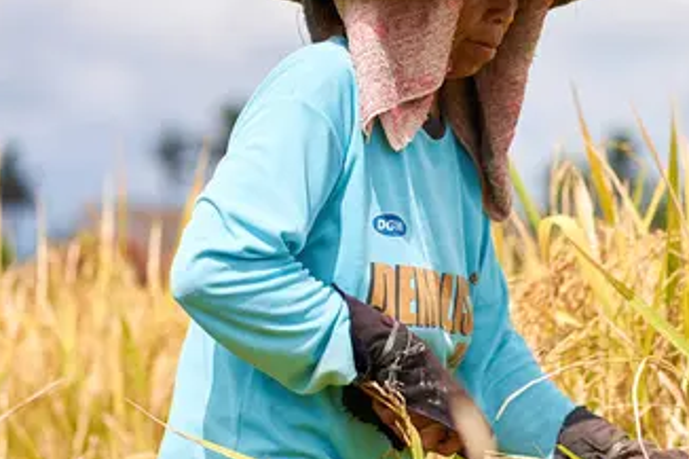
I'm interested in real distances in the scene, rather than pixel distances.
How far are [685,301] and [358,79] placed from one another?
107cm

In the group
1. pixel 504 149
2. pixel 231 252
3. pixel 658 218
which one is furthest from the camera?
pixel 658 218

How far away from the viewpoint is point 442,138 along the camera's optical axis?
8.24 feet

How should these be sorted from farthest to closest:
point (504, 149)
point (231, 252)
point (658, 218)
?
point (658, 218)
point (504, 149)
point (231, 252)

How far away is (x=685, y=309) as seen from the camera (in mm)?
3110

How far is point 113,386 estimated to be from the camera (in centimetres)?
459

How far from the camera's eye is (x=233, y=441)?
2.26 m

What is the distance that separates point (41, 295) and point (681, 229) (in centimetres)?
283

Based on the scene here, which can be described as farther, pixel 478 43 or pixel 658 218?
pixel 658 218

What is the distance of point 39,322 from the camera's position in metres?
5.29

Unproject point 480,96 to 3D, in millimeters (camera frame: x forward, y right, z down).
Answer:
(2631, 220, -216)

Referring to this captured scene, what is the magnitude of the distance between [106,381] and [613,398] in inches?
75.0

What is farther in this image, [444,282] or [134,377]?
[134,377]

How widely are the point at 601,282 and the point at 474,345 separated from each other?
80 centimetres

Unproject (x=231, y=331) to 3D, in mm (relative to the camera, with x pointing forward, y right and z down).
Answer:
(2143, -147, 132)

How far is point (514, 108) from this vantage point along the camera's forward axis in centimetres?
262

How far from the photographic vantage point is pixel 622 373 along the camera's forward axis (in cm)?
332

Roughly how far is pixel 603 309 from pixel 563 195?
636 millimetres

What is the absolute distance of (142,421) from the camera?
14.8 feet

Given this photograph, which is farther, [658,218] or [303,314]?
[658,218]

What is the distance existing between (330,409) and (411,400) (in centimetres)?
15

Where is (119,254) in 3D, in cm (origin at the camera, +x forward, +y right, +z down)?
(578, -79, 9)

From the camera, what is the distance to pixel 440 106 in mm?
2569
